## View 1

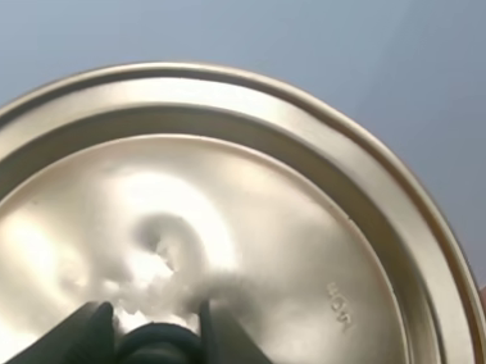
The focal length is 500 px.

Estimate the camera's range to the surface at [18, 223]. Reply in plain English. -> 13.7 cm or so.
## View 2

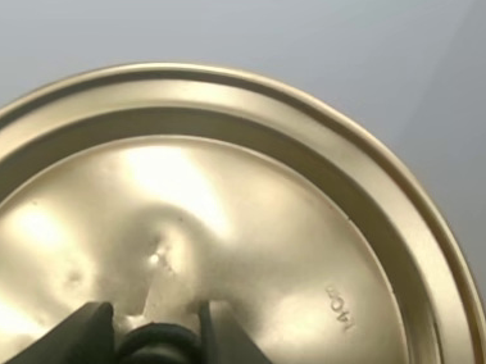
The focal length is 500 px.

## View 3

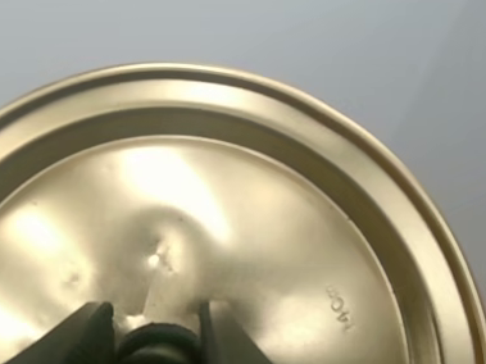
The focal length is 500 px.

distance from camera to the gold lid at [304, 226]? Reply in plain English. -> Close to 14.1 cm.
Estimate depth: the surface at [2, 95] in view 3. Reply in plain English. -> About 42.0 cm from the camera.
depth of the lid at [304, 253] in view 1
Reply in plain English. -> The depth is 13.9 cm.
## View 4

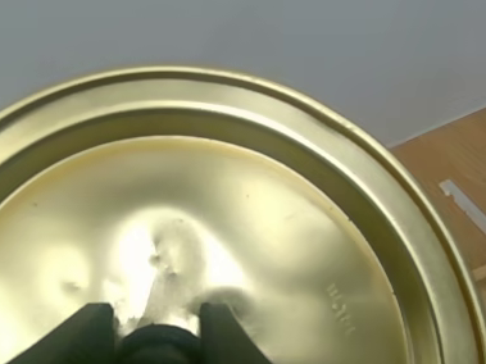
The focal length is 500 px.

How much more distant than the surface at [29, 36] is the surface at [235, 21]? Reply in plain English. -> Approximately 4.9 cm.
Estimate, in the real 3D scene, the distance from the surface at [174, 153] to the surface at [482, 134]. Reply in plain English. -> They're about 41.8 cm apart.
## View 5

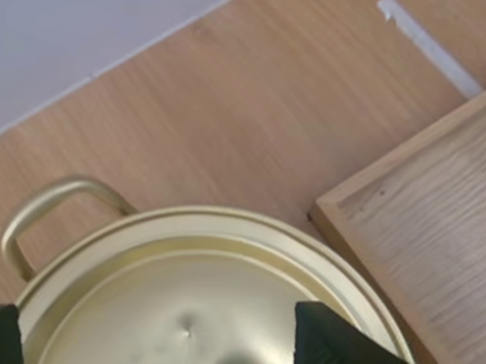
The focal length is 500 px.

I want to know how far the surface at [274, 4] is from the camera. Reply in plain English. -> 33.6 cm from the camera.
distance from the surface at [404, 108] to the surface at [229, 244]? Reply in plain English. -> Approximately 16.2 cm.
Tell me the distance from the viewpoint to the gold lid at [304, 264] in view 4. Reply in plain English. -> Depth: 14.0 cm.
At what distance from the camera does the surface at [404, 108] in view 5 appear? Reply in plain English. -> The surface at [404, 108] in view 5 sits about 31.0 cm away.
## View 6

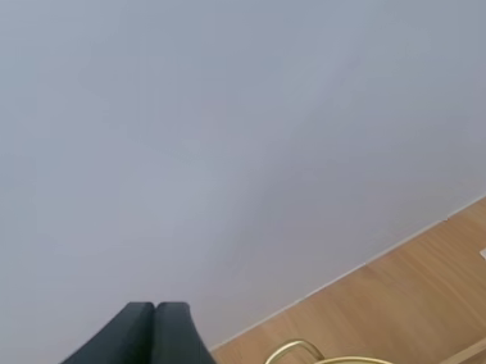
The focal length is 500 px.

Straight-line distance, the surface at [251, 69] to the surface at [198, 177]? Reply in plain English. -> ~10.1 cm
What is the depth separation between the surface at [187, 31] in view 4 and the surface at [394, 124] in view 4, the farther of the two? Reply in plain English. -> 15.2 cm behind.
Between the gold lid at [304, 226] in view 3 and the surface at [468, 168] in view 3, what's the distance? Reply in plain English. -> Looks like 56.5 cm.
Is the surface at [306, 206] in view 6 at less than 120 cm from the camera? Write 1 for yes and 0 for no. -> 1
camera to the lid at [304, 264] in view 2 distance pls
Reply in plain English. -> Estimated at 13.9 cm.
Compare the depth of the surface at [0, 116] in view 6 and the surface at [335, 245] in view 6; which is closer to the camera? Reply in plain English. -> Going with the surface at [0, 116] in view 6.
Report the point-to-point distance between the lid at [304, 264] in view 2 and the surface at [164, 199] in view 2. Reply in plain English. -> approx 4.3 cm
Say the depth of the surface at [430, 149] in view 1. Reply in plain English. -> Estimated at 54.8 cm.
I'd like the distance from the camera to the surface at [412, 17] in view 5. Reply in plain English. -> 33.3 cm from the camera.
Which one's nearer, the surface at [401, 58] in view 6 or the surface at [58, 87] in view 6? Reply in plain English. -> The surface at [58, 87] in view 6, I think.
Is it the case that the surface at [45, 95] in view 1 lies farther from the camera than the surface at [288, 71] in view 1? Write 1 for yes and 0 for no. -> 0
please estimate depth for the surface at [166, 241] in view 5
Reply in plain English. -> It's 20.7 cm away.
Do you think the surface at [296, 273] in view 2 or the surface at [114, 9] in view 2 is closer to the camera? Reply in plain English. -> Pretty sure it's the surface at [296, 273] in view 2.
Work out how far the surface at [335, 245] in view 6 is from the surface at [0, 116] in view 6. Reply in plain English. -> My estimate is 35.5 cm.
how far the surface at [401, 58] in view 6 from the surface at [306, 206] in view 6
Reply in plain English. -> Around 16.0 cm, point to point.
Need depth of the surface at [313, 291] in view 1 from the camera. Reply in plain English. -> I'd say 13.7 cm.
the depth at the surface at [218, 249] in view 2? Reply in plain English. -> Approximately 13.8 cm.
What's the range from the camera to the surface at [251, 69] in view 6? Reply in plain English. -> About 39.4 cm from the camera.
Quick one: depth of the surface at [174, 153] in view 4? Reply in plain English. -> Estimated at 14.5 cm.
